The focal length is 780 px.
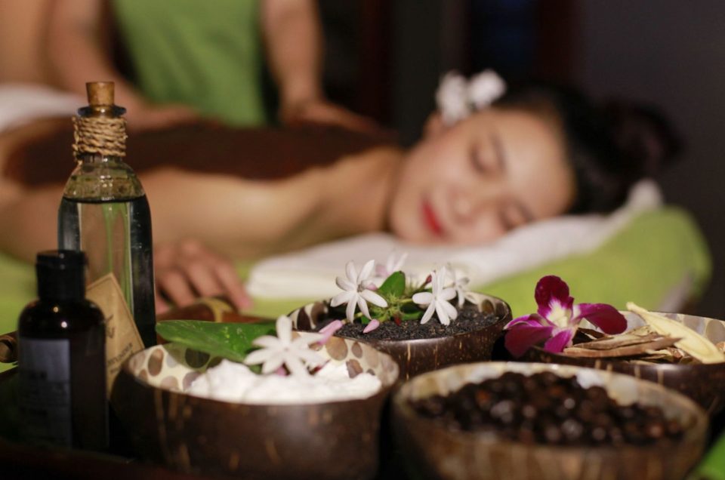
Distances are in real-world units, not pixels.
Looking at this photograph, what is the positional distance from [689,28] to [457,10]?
104 cm

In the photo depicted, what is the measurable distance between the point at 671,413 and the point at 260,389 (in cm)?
27

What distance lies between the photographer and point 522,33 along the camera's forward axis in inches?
147

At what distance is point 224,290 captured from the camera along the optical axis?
4.23ft

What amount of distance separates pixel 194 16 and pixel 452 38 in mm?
1658

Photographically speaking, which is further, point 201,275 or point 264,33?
point 264,33

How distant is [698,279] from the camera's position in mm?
2451

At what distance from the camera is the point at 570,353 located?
637mm

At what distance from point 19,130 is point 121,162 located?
1204mm

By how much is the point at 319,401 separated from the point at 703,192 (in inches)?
128

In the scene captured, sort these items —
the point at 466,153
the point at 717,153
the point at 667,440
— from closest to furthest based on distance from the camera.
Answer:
the point at 667,440
the point at 466,153
the point at 717,153

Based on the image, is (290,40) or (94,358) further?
(290,40)

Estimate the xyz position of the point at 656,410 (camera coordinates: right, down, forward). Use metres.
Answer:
(0.19, 0.11, 0.51)

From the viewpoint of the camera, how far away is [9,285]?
4.50 feet

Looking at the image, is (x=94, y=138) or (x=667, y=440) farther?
(x=94, y=138)

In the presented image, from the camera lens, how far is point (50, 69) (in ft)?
7.61

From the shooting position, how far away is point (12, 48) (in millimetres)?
2314

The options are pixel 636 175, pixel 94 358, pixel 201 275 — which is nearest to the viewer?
pixel 94 358

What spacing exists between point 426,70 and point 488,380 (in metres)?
3.36

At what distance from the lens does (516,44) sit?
3.77 meters

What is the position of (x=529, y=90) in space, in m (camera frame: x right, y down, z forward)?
(0.45, -0.41, 2.12)

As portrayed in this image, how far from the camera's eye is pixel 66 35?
2256 millimetres

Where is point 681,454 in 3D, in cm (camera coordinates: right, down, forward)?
(19, 13, 45)
